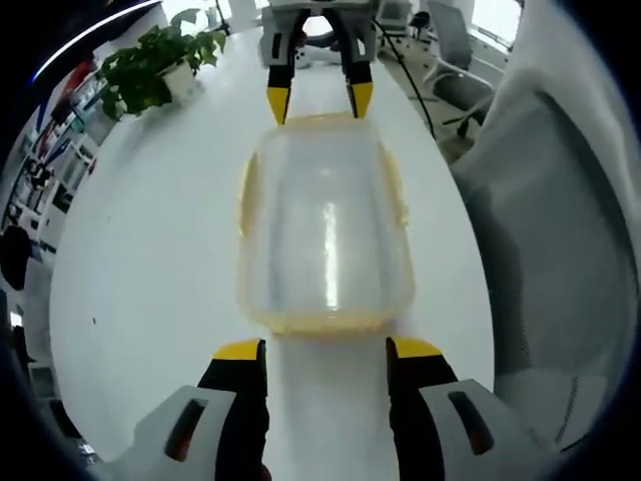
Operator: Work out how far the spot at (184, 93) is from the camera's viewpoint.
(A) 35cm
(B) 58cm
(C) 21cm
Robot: A
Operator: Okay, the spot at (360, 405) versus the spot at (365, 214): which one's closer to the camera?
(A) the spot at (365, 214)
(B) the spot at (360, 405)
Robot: B
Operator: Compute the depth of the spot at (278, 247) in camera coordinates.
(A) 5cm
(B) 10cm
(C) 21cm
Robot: C
